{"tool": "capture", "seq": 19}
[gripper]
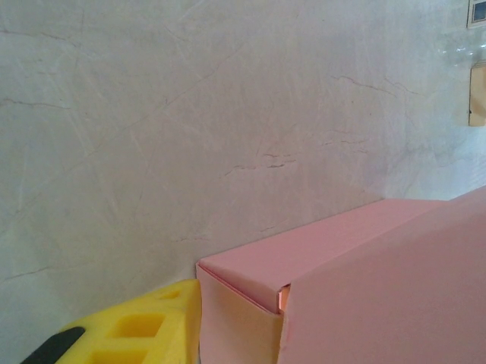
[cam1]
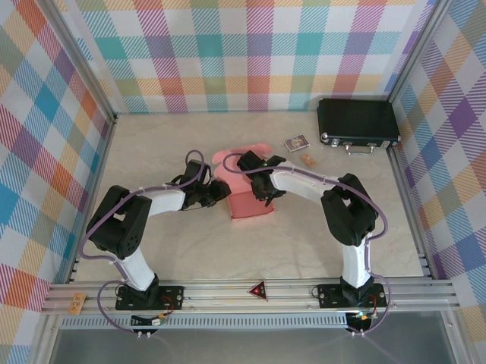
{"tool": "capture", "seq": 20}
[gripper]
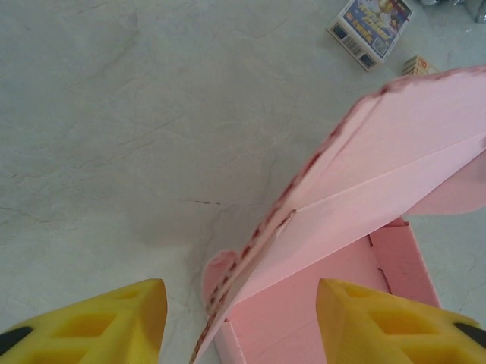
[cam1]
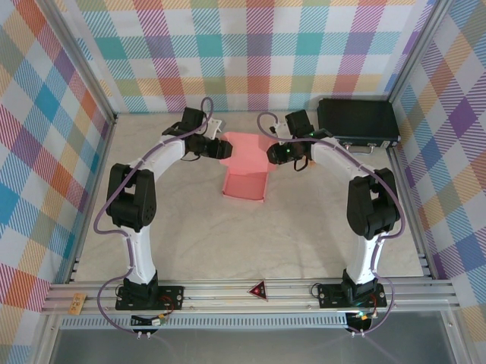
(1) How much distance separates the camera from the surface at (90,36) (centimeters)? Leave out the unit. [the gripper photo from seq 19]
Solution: 7.4
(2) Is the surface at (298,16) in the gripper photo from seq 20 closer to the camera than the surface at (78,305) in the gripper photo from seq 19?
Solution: No
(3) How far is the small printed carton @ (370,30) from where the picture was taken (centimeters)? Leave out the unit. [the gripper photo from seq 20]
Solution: 27.0
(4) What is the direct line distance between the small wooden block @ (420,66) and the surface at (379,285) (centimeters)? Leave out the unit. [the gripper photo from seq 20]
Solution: 21.8
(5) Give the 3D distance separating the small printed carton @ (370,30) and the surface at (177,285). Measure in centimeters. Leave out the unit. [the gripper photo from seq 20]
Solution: 27.2
